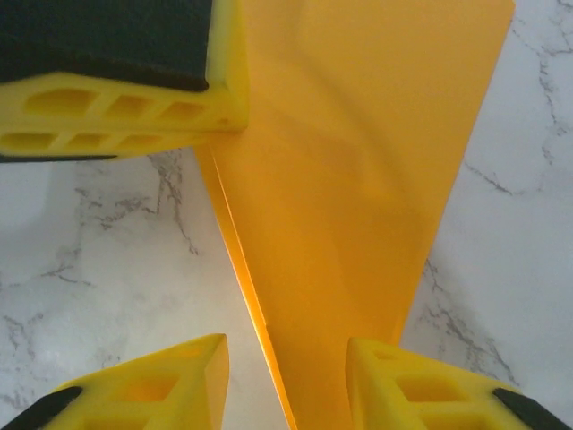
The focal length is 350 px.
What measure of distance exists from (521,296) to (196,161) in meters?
0.119

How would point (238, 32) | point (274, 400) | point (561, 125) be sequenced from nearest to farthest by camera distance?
point (238, 32)
point (274, 400)
point (561, 125)

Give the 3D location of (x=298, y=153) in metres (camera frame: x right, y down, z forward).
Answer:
(0.004, -0.022, 0.123)

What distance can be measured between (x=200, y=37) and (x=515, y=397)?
0.280ft

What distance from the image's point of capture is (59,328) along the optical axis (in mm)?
116

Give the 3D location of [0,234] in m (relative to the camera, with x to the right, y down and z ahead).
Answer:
(-0.103, 0.006, 0.126)

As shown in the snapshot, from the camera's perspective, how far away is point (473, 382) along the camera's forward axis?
0.218 feet

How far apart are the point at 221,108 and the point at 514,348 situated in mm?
110

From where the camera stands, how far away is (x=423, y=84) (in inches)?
5.16

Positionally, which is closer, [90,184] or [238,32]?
[238,32]

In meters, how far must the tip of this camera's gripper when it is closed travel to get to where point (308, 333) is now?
0.018

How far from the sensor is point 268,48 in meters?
0.132

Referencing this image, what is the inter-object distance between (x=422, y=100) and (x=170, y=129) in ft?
0.305

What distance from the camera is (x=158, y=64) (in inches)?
2.23

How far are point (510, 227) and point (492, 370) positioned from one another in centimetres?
4.6

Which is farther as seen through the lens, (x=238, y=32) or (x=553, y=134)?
(x=553, y=134)

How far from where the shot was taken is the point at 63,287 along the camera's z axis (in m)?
0.119

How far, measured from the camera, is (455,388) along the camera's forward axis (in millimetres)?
66

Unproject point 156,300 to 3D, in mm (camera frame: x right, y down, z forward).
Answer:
(-43, 27, 117)

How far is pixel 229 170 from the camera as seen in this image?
0.122 meters

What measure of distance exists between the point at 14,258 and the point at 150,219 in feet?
0.163

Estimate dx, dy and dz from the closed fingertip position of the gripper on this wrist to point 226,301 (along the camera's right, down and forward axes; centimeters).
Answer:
(-2.0, -0.9, 2.2)

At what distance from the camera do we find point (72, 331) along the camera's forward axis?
0.115 metres

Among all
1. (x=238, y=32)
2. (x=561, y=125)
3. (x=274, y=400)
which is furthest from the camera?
(x=561, y=125)

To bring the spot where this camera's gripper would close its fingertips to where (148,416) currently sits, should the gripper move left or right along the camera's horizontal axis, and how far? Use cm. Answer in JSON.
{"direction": "left", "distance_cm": 2.3}

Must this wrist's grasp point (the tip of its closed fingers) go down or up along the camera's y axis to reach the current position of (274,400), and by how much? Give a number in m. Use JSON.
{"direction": "down", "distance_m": 0.020}

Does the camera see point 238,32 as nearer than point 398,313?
Yes
